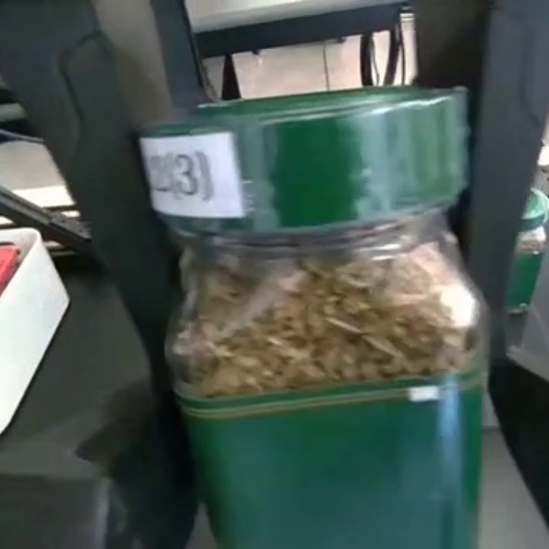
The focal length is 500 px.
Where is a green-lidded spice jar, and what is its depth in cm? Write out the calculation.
Pixel: (330, 337)
Edge pixels: (170, 342), (484, 311)
Apparent size = sqrt((484 - 170)^2 + (342 - 311)^2) = 316 px
Real size: about 4.6 cm
Depth = focal length * real size / apparent size = 500 * 4.6 / 316 = 7.3 cm
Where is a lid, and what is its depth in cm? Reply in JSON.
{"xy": [313, 160], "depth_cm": 6.0}
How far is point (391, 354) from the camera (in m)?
0.069
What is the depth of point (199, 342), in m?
0.071
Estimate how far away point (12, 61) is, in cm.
6.6
